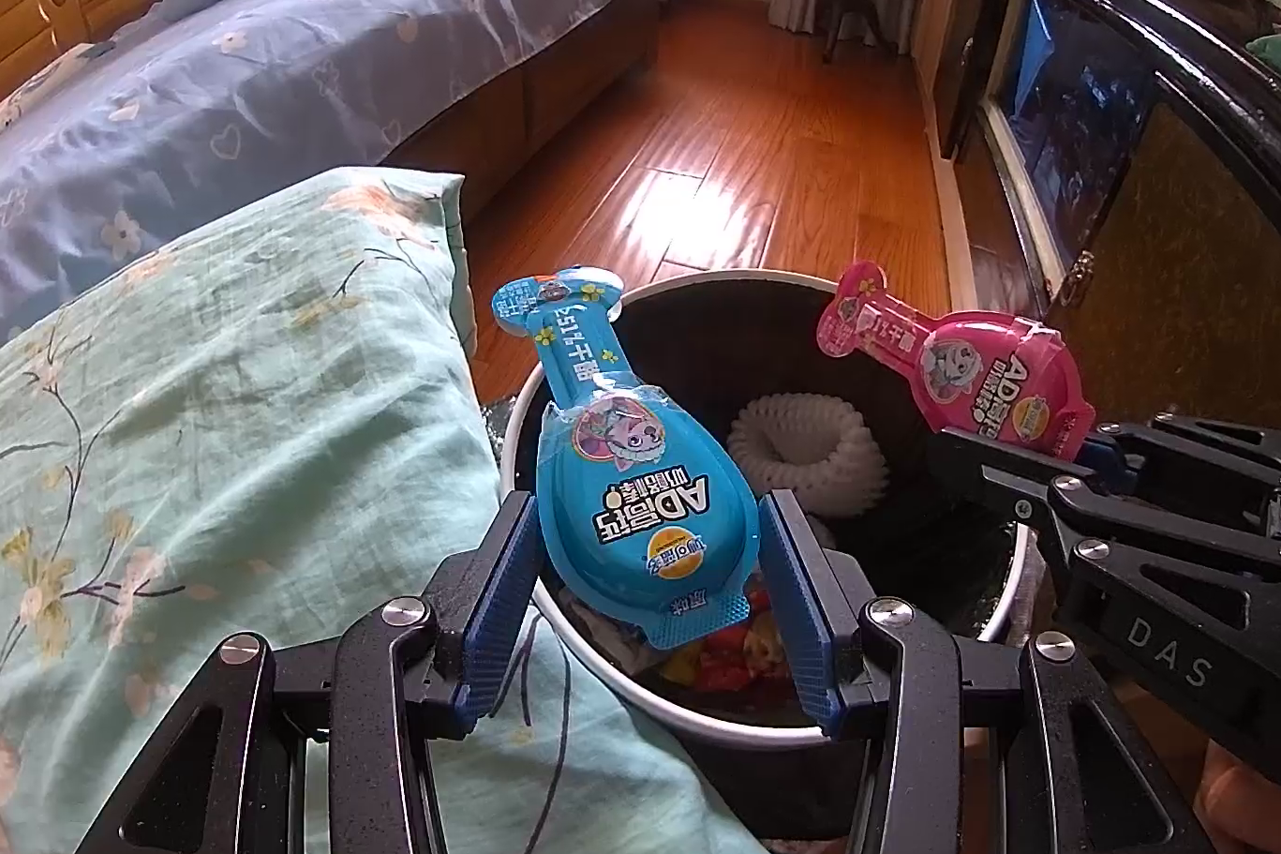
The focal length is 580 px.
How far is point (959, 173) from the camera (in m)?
0.93
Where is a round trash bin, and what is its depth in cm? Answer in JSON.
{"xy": [722, 339], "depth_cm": 28.1}
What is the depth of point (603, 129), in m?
1.31
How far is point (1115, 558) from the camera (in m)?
0.08
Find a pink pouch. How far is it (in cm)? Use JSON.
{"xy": [992, 373], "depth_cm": 13.8}
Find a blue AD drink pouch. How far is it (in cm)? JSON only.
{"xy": [644, 504], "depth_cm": 11.2}
